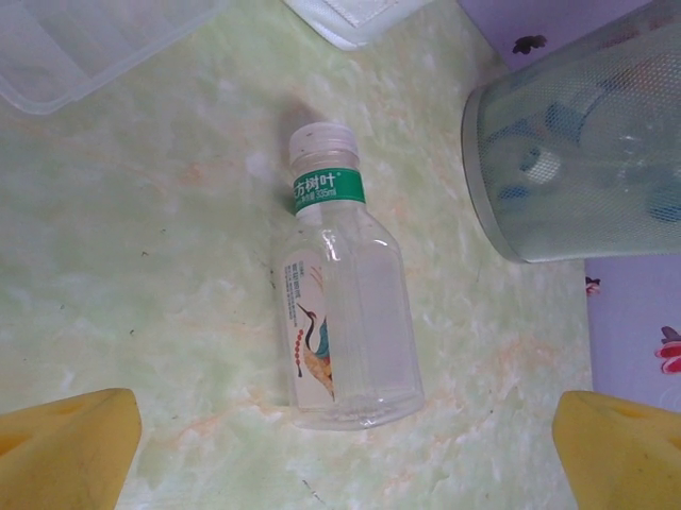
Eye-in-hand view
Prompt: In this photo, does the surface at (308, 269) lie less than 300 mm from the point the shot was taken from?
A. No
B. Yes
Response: B.

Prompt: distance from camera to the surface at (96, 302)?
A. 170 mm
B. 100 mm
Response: A.

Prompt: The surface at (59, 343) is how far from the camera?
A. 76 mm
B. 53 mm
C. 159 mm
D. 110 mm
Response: C.

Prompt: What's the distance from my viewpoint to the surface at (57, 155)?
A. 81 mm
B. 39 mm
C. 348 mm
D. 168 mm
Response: D.

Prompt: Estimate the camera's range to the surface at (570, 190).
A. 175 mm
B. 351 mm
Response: B.

